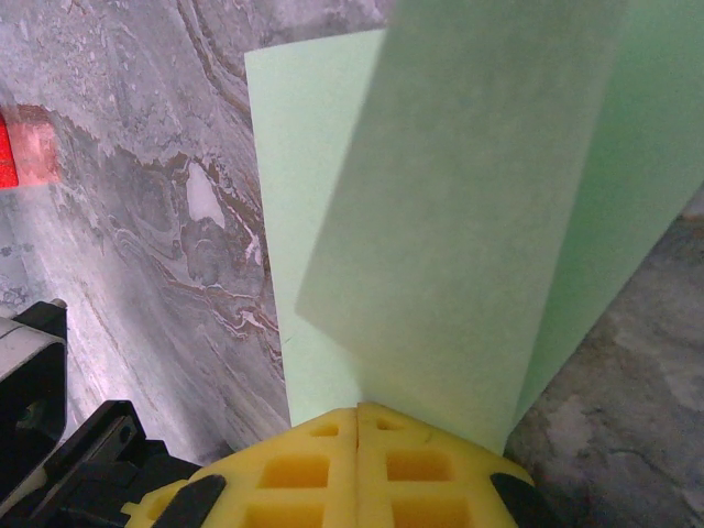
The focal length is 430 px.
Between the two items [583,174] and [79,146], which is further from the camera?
[79,146]

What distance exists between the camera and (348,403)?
96mm

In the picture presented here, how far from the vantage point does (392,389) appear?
0.09 m

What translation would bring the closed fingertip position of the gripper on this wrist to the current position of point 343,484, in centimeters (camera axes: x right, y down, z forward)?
(-0.2, -0.4, -3.2)

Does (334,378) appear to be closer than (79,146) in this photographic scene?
Yes

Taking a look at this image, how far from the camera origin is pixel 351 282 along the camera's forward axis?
84 millimetres

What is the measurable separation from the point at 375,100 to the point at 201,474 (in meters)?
0.06

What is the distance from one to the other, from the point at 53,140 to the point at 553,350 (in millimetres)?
274

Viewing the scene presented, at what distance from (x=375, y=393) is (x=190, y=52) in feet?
0.30

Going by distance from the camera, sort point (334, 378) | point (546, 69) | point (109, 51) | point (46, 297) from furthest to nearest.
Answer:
point (46, 297), point (109, 51), point (334, 378), point (546, 69)

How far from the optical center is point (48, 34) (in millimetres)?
185

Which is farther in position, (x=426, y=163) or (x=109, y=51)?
(x=109, y=51)

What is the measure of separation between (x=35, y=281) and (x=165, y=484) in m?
0.46

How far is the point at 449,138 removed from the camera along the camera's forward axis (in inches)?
2.38

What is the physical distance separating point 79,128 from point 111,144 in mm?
41

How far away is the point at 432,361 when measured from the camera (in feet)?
0.24

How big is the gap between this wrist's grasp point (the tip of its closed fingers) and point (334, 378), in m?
0.01

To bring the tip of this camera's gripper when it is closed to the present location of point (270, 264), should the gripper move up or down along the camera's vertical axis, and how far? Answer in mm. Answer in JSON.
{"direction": "up", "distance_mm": 35}

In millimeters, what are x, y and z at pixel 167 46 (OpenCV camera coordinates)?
(-49, -58, 113)

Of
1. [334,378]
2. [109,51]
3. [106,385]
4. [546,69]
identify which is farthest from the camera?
[106,385]

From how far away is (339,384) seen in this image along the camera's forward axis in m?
0.10

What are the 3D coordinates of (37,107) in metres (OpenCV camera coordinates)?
(-0.177, -0.088, 0.239)

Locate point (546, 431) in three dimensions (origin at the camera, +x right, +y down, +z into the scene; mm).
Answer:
(28, 25, 63)

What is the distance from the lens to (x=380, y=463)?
0.218 feet

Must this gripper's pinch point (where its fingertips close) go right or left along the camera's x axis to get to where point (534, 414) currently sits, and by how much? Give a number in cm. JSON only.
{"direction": "right", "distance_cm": 2.6}

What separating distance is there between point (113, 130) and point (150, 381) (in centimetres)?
13.3

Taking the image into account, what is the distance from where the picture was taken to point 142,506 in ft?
0.42
